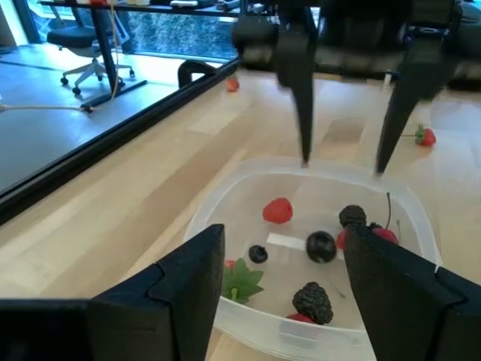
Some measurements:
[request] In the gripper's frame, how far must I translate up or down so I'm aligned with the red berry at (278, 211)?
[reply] Go 6.9 centimetres down.
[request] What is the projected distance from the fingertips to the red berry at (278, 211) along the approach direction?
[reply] The red berry at (278, 211) is 17.3 centimetres ahead.
